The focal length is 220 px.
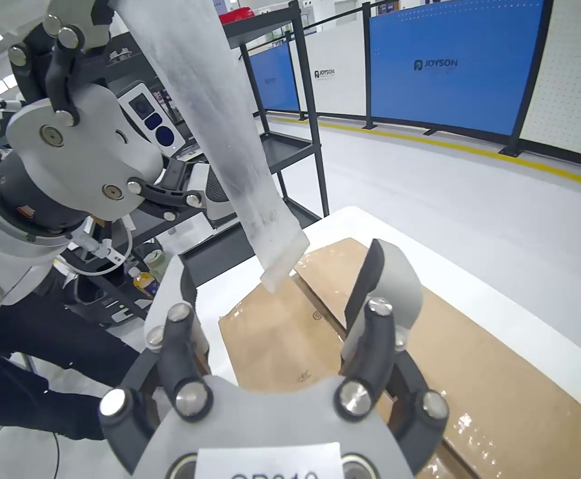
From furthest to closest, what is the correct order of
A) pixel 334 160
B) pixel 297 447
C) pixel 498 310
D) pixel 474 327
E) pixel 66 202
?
pixel 334 160 > pixel 498 310 > pixel 474 327 > pixel 66 202 > pixel 297 447

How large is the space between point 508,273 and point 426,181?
849mm

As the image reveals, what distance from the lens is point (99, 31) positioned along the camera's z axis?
90mm

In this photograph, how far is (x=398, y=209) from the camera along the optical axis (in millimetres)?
1443

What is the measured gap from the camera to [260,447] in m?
0.051

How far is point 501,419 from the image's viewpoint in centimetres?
15.7

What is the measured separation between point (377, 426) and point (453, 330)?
0.227 m

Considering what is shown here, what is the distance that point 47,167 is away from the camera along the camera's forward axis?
0.383 feet

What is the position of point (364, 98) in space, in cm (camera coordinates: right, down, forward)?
(93.5, -157.1, 238.5)

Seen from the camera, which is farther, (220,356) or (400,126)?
(400,126)

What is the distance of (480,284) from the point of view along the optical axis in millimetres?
396

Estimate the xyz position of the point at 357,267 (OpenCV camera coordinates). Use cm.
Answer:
(10.4, 4.1, 30.0)

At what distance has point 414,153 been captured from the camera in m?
1.908

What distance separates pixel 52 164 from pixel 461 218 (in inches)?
65.59

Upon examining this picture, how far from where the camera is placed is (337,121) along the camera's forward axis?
288.9 cm

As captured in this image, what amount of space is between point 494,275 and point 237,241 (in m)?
1.228

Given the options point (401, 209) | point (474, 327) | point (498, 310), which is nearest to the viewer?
point (474, 327)

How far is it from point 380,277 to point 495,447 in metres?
0.204

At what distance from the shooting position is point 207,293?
1.846ft

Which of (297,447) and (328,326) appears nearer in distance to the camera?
(297,447)

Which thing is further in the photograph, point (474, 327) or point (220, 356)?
point (220, 356)

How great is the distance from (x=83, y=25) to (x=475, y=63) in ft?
7.946

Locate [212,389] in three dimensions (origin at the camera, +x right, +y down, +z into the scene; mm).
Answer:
(-19, 42, 61)
